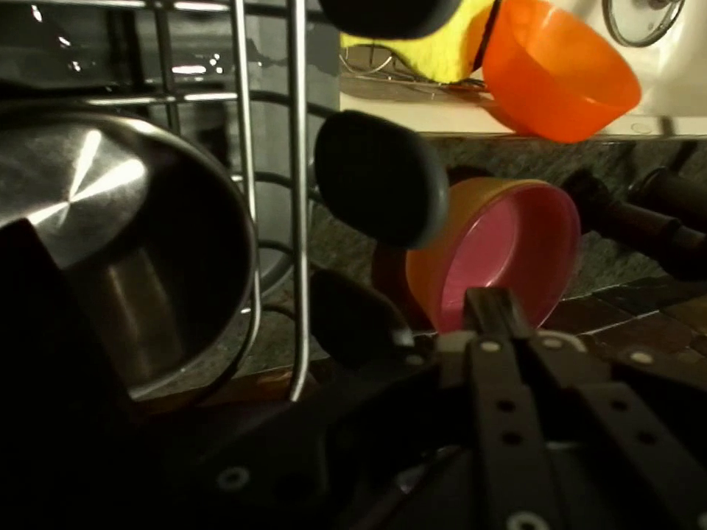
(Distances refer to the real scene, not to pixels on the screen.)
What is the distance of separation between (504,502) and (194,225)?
0.461 feet

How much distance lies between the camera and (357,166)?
17.2 centimetres

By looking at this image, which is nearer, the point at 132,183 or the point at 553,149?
the point at 132,183

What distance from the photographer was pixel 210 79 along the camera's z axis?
21.9cm

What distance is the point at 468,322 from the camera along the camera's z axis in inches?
5.90

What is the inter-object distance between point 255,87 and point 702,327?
433 mm

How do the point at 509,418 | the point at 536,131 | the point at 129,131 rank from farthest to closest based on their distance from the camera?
the point at 536,131, the point at 129,131, the point at 509,418

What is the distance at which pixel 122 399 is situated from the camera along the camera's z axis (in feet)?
0.426

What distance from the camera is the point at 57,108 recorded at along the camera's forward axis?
0.135 meters

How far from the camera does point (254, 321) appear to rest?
8.61 inches

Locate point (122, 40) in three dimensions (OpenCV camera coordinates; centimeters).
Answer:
(-8.1, -8.0, 19.7)

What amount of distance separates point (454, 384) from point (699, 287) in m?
0.528

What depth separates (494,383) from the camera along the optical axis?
10.5cm

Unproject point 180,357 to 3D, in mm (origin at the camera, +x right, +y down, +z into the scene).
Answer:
(-56, 30, 181)

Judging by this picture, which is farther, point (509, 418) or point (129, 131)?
point (129, 131)

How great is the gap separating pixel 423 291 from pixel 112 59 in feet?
0.647

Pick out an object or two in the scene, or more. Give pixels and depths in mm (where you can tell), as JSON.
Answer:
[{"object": "steel pot", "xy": [68, 198], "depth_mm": 186}, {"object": "magenta-pink bowl", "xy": [502, 243], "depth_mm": 381}, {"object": "orange bowl", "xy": [423, 255]}]

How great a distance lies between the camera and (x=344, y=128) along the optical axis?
173 millimetres
